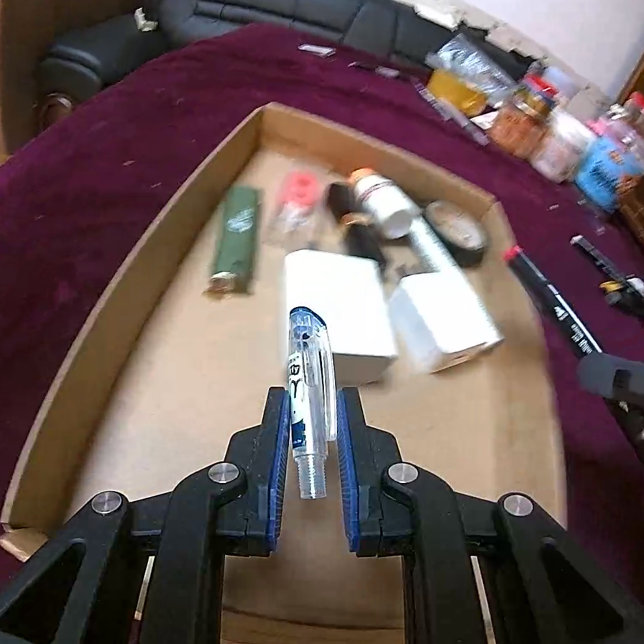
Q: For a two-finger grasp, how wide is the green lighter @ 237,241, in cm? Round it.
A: 2 cm
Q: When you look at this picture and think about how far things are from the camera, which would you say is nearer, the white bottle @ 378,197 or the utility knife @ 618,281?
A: the white bottle
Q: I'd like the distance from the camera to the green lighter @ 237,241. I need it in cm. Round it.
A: The depth is 19 cm.
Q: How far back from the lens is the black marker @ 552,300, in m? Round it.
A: Maybe 0.15 m.
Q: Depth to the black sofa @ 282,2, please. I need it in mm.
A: It's about 1096 mm away.
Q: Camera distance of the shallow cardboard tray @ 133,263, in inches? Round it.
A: The shallow cardboard tray @ 133,263 sits about 5 in away.
